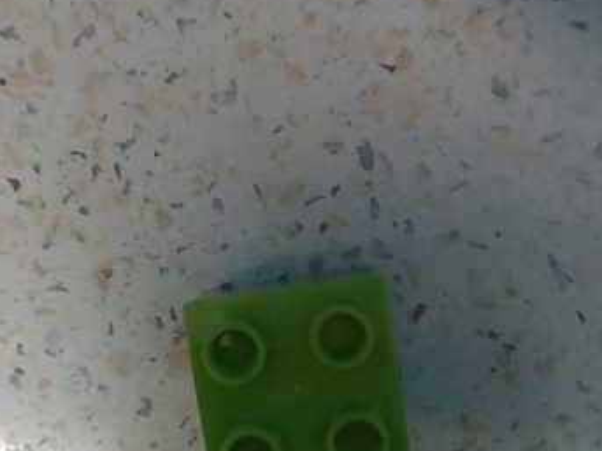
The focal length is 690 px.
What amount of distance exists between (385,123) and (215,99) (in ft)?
0.100

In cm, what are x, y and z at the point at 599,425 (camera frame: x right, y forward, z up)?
(5.5, 12.2, -3.7)

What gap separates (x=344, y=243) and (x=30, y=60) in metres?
0.065

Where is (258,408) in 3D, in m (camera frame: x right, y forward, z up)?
(-0.006, 0.104, -0.028)

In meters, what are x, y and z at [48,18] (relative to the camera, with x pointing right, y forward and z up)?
(-0.045, 0.125, 0.037)

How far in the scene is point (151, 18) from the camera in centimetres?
12.4

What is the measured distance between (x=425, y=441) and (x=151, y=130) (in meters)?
0.075

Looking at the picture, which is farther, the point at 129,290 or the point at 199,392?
the point at 129,290

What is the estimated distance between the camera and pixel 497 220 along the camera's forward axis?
122mm

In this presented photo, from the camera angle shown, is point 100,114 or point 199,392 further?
point 100,114

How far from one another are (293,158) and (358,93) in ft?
0.053

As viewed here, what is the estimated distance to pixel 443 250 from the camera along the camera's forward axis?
123 millimetres

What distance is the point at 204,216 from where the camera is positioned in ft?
0.408

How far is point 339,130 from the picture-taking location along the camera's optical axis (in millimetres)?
123

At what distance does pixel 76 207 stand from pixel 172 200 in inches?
0.69

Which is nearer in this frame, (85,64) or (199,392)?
(199,392)

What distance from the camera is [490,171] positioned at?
0.122m

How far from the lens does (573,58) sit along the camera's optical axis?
12.1 centimetres

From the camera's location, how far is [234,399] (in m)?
0.104

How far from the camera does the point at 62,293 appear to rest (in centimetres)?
12.6
